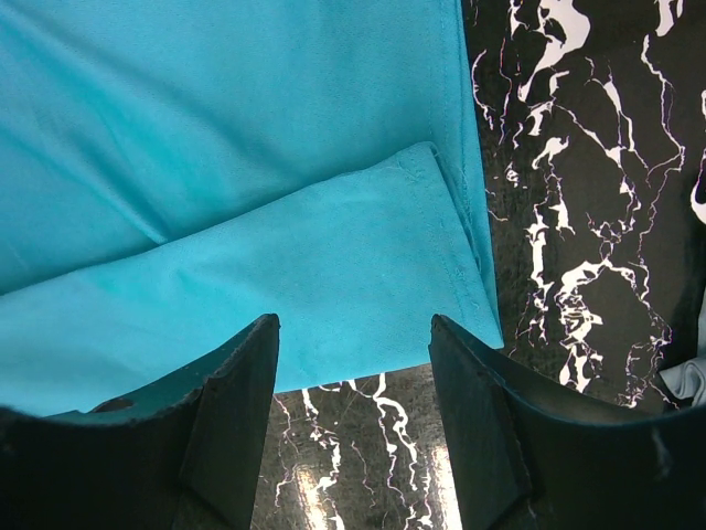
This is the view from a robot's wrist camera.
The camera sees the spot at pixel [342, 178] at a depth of 24.3cm.
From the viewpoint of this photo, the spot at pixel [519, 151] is 24.0cm away.
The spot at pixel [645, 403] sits 28.2cm from the camera.
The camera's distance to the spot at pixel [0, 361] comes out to 27.7cm.
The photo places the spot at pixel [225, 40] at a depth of 23.0cm.
